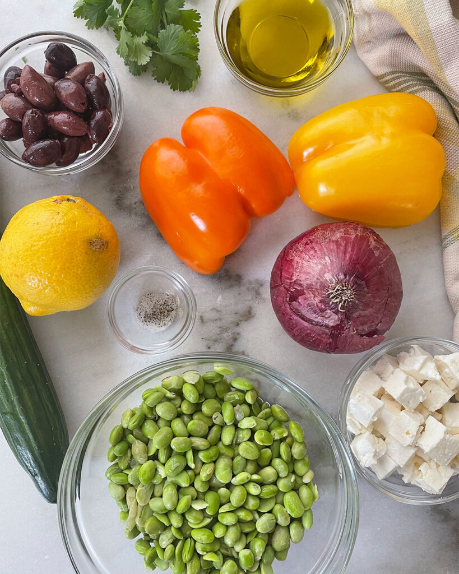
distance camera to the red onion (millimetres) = 437
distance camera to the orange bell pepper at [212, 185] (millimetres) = 478
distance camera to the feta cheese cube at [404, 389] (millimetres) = 447
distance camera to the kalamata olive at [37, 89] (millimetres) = 447
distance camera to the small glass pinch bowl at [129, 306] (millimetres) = 508
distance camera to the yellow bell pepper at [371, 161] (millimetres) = 468
